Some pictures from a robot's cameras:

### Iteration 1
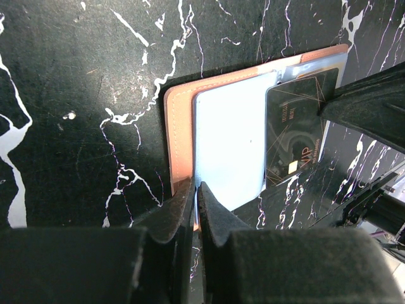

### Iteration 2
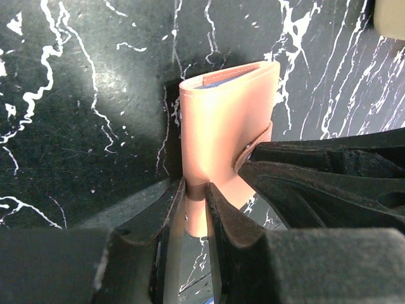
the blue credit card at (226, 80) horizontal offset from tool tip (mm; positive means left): -17
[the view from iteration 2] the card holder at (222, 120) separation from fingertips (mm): 44
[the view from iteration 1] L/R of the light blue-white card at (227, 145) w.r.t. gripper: right
